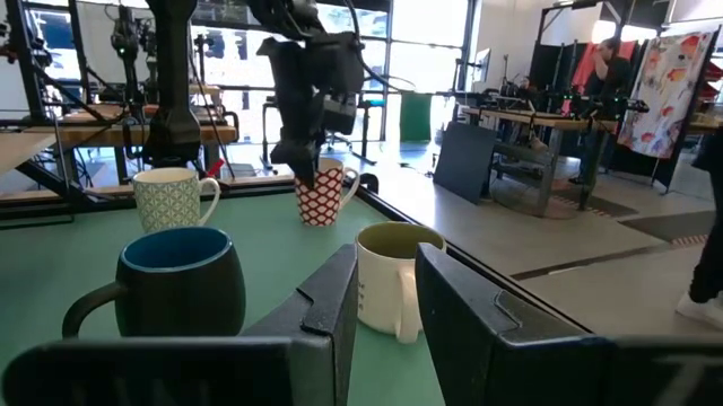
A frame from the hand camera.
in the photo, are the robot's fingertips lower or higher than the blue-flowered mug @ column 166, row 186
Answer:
lower
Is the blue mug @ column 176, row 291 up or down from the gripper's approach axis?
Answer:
down
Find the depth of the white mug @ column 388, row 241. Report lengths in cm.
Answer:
41.3 cm
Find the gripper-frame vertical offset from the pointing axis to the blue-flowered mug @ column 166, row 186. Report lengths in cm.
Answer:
8.3 cm down
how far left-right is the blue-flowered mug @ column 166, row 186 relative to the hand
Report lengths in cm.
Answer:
25.1 cm to the left
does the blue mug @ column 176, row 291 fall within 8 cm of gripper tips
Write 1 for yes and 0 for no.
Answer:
0
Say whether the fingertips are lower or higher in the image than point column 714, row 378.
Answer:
higher
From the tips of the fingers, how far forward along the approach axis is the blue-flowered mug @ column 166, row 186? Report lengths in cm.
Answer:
33.6 cm
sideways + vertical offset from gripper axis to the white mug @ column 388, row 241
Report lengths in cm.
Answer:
2.1 cm to the right, then 12.9 cm down
